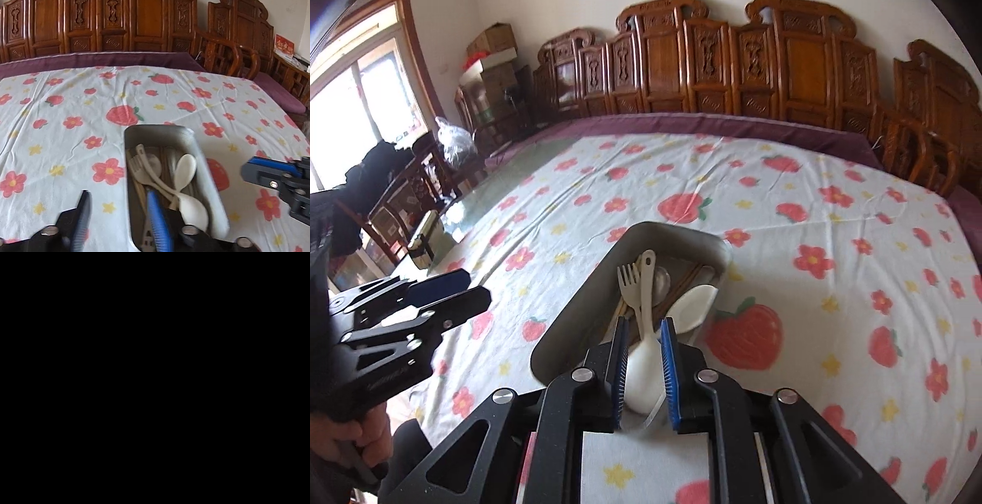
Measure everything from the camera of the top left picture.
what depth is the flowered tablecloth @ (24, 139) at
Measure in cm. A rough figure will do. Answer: 32 centimeters
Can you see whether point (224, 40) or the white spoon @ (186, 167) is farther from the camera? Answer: point (224, 40)
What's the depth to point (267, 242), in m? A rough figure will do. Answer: 0.23 meters
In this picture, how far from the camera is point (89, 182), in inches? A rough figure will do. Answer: 11 inches
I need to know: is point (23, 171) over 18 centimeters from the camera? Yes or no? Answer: yes
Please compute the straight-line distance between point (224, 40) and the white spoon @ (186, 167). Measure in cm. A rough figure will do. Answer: 85 centimeters
